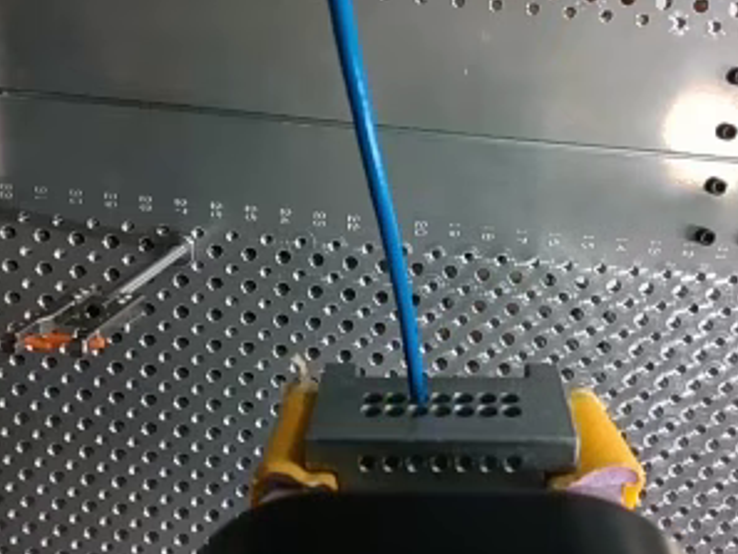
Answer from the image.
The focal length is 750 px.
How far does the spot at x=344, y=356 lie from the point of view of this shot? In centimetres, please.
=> 47.0
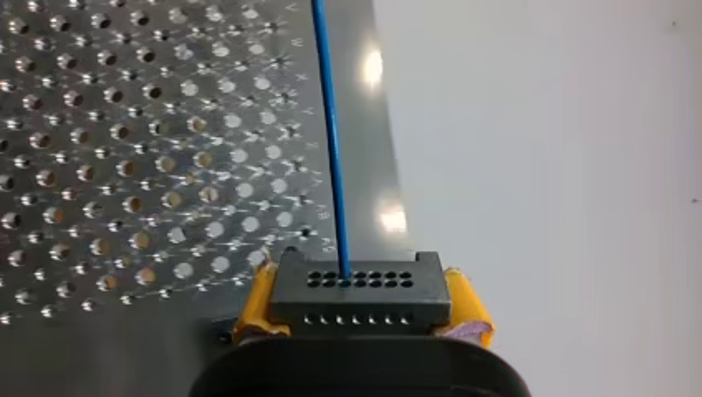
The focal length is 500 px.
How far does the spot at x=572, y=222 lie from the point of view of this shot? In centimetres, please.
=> 33.9
